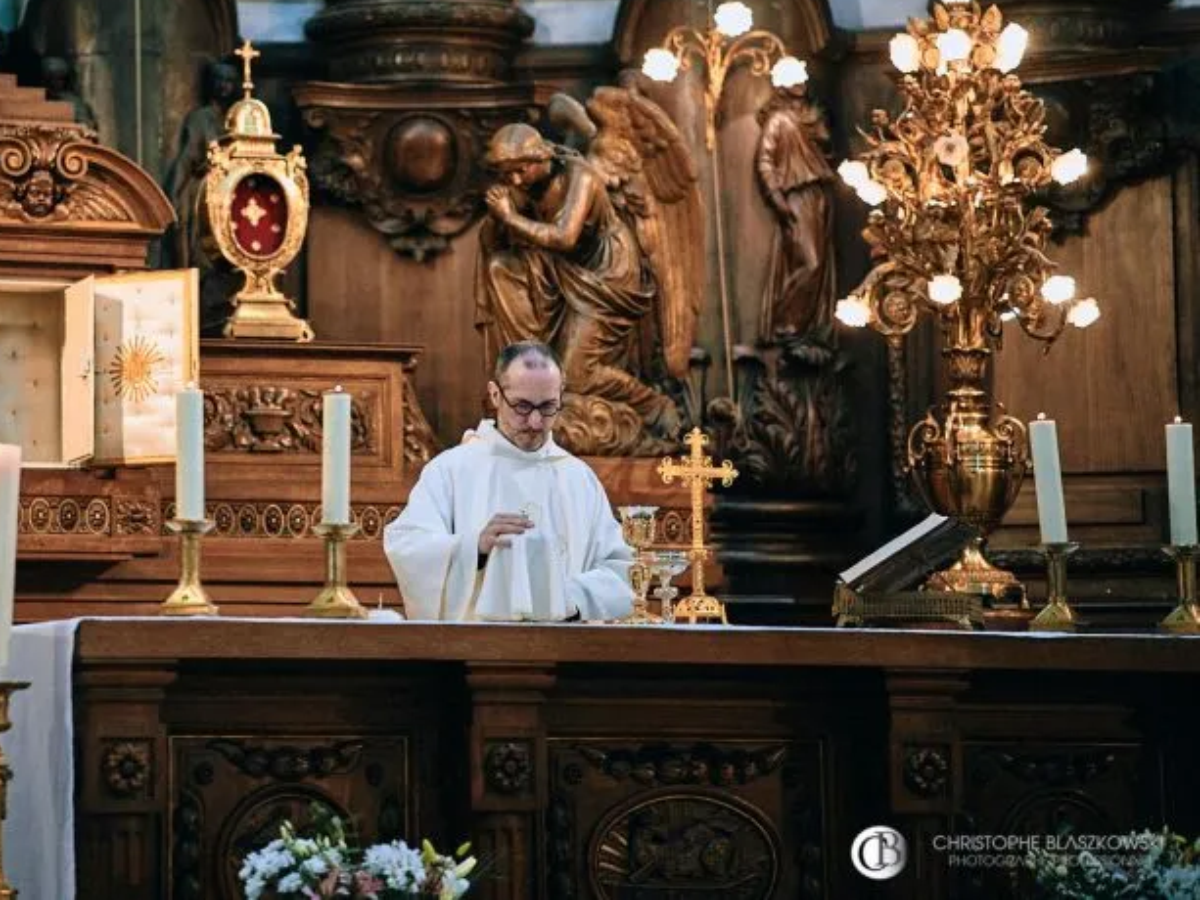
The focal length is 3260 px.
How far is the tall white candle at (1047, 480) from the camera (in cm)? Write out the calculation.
Edges: (1041, 414), (1055, 545)
Actual size ≈ 36.4 cm
Size in pixels = √((1055 − 1041)² + (545 − 414)²) = 132 px
Depth = focal length × actual size ÷ size in pixels = 3260 × 36.4 ÷ 132 = 899.0 cm
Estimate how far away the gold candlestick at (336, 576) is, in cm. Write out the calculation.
Edges: (342, 523), (337, 618)
Actual size ≈ 23.1 cm
Size in pixels = √((342 − 337)² + (618 − 523)²) = 95 px
Depth = focal length × actual size ÷ size in pixels = 3260 × 23.1 ÷ 95 = 792.7 cm
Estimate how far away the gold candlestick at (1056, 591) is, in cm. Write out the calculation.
Edges: (1046, 544), (1053, 631)
Actual size ≈ 23.6 cm
Size in pixels = √((1053 − 1046)² + (631 − 544)²) = 87 px
Depth = focal length × actual size ÷ size in pixels = 3260 × 23.6 ÷ 87 = 884.3 cm
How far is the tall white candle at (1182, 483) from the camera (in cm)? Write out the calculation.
Edges: (1180, 417), (1185, 548)
Actual size ≈ 35.4 cm
Size in pixels = √((1185 − 1180)² + (548 − 417)²) = 131 px
Depth = focal length × actual size ÷ size in pixels = 3260 × 35.4 ÷ 131 = 880.9 cm
